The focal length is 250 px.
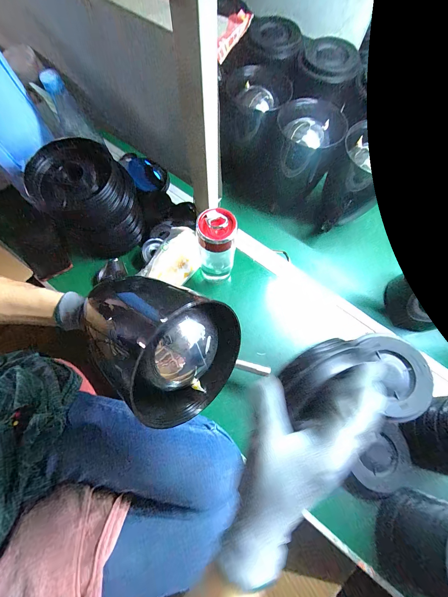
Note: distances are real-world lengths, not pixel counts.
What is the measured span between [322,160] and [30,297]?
57.6 cm

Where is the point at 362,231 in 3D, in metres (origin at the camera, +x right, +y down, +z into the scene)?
(0.318, -0.153, 0.576)

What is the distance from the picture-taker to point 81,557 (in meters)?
0.31

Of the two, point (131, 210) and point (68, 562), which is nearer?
point (68, 562)

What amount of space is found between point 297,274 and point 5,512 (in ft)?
1.98

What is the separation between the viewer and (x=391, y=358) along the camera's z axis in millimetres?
369

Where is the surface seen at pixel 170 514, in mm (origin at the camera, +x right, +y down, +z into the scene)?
(-75, 302, 352)

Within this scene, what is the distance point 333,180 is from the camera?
0.54 meters

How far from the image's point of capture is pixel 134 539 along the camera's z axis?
1.119 feet

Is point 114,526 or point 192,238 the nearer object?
point 114,526

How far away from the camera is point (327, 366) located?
20.5 centimetres

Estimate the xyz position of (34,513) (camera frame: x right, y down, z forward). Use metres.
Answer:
(-0.265, 0.299, 0.350)

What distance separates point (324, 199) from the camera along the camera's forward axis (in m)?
0.57

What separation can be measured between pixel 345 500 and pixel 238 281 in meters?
0.44

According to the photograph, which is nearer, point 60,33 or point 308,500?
point 308,500

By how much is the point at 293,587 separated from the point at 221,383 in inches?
18.14

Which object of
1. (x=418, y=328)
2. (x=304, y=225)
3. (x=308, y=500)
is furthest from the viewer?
(x=304, y=225)

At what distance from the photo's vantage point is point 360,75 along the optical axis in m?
0.52

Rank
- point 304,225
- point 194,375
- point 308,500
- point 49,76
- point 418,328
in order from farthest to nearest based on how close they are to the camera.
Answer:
1. point 304,225
2. point 418,328
3. point 49,76
4. point 194,375
5. point 308,500

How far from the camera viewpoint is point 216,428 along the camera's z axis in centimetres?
40.0

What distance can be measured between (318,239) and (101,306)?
515 millimetres

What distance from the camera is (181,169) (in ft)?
3.08

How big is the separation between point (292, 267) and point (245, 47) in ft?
1.67
